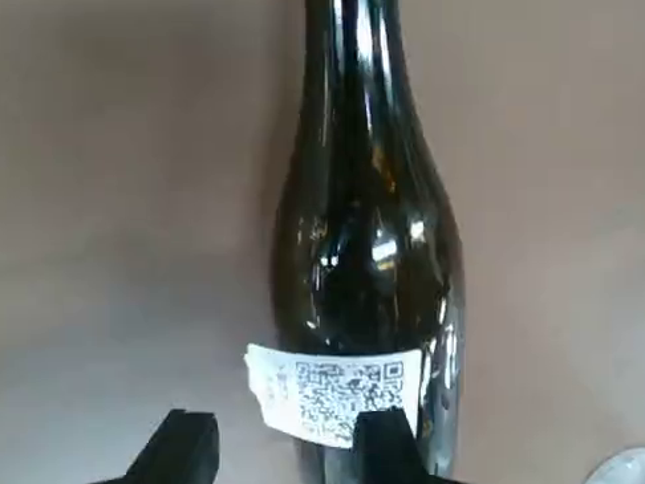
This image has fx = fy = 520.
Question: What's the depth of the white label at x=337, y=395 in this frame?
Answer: ~20.0 centimetres

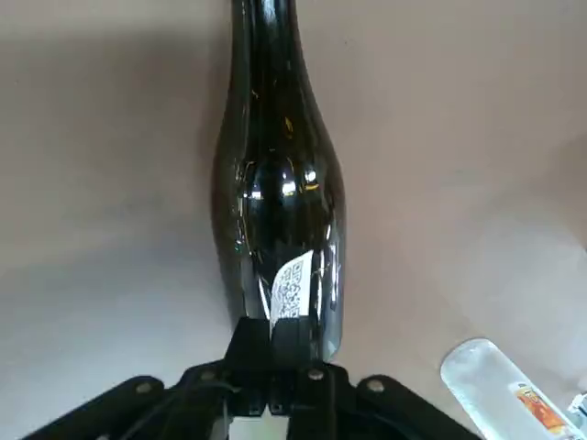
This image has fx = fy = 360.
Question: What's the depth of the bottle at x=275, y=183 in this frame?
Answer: ~18.7 centimetres

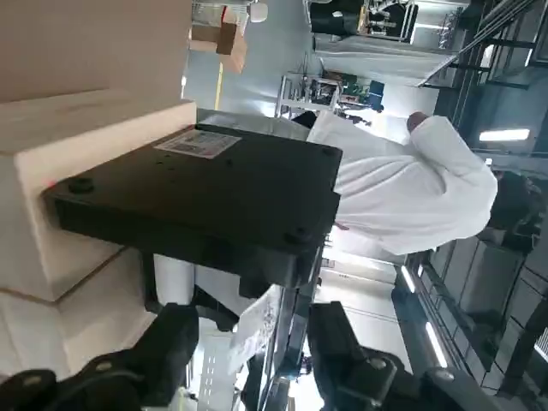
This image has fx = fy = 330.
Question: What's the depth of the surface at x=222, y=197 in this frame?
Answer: ~19.9 centimetres

